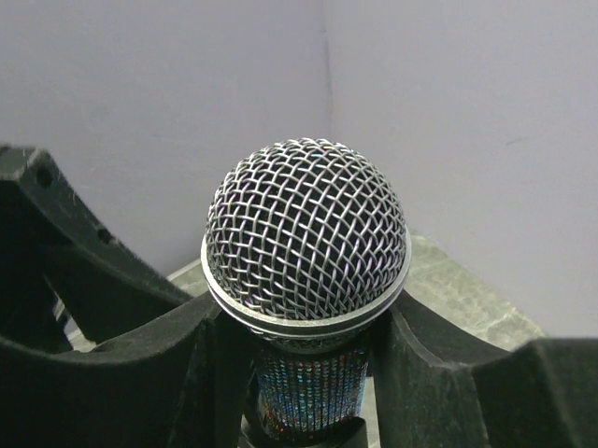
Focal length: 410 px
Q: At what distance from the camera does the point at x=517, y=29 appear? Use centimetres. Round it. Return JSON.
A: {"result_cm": 34}
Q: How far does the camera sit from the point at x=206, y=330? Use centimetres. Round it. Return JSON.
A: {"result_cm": 9}
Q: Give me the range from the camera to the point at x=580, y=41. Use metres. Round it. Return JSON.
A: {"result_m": 0.30}
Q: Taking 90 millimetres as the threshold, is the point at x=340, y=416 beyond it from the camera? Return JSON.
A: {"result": true}
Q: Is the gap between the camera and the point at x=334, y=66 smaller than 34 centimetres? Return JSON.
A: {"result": false}
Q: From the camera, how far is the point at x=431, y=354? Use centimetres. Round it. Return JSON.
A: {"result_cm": 7}
